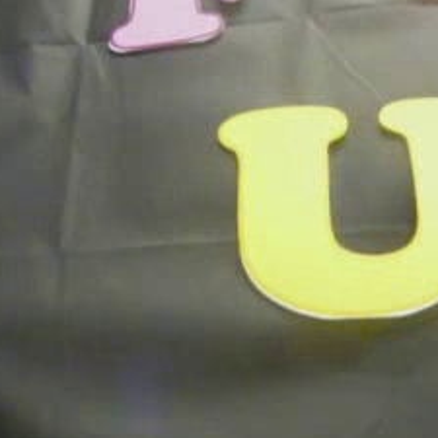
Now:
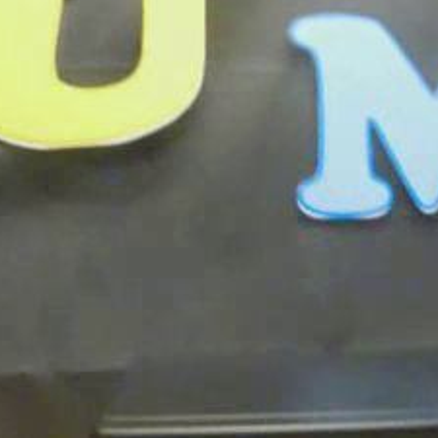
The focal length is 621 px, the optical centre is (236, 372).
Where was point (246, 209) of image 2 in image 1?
out of view
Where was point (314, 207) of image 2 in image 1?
out of view
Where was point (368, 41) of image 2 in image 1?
out of view
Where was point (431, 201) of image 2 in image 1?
out of view
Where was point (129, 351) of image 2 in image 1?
out of view
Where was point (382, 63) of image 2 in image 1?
out of view
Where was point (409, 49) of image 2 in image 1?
out of view
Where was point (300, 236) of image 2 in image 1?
out of view
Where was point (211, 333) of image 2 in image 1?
out of view
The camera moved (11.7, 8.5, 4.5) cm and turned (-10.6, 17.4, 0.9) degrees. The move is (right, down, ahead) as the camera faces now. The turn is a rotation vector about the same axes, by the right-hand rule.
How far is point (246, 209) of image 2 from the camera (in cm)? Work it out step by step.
Same point in image 1: out of view, so can't triangulate
Depth ≈ 70.9 cm
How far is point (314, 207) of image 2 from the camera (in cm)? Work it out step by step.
Same point in image 1: out of view, so can't triangulate
Depth ≈ 72.1 cm
